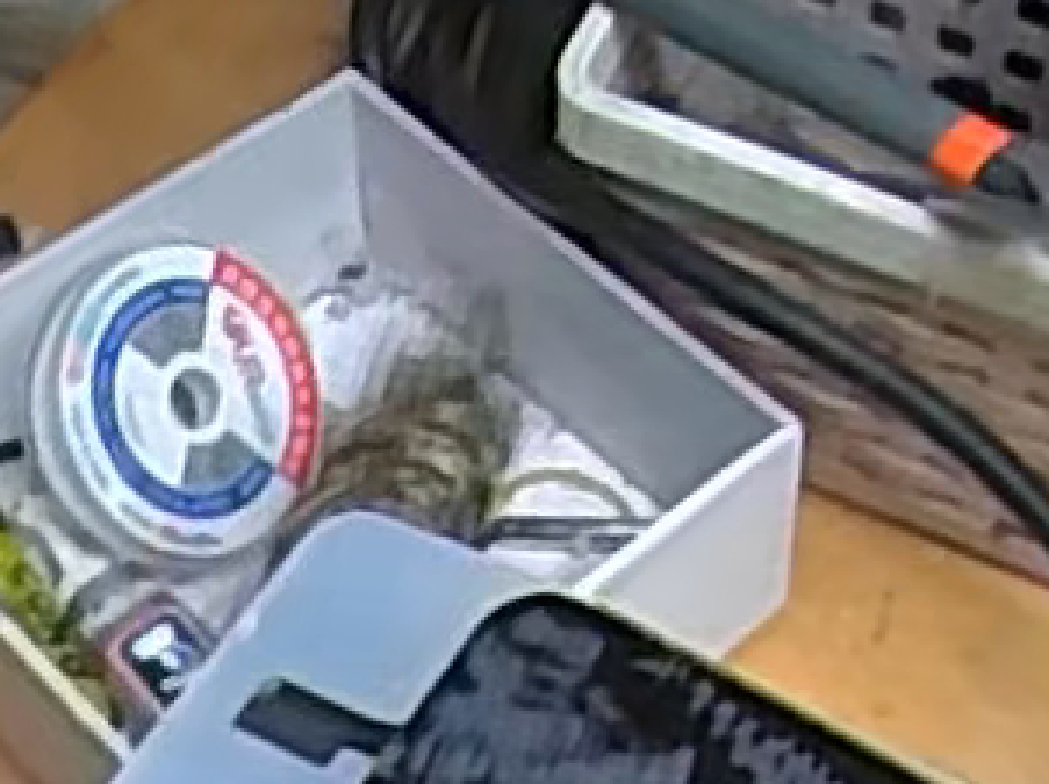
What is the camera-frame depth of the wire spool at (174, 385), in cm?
36.4
